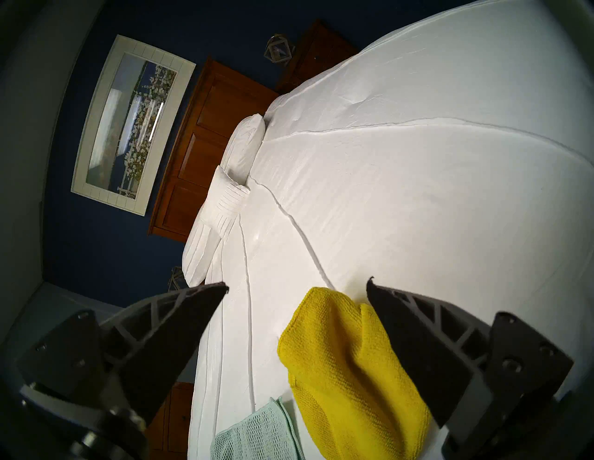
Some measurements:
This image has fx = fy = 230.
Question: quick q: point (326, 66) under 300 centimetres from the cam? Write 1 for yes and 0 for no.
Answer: 1

